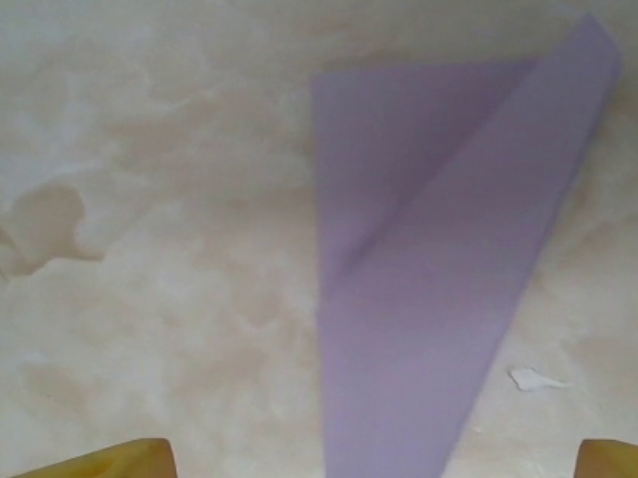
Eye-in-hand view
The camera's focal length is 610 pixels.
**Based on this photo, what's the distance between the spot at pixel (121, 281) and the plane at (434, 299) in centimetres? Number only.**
9.8

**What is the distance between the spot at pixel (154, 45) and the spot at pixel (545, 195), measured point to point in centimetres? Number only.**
12.5

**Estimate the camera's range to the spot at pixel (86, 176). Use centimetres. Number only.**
19.7

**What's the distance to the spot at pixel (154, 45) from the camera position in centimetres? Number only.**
18.8

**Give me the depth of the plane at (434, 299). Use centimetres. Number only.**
17.4

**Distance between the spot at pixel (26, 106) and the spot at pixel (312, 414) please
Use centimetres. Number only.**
13.3

